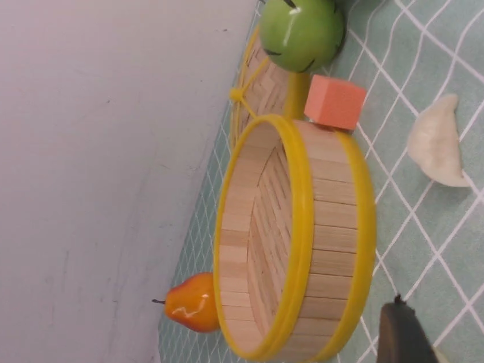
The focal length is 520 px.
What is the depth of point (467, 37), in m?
0.316
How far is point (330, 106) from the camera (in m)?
0.425
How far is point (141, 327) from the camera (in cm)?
119.6
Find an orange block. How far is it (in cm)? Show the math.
Position in the image: (335, 98)
Endpoints: (307, 96), (361, 109)
Apparent size = sqrt((361 - 307)**2 + (109 - 96)**2) = 56 px
Real size ~ 4.7 cm
Depth = focal length * real size / apparent size = 520 * 4.7 / 56 = 43.6 cm
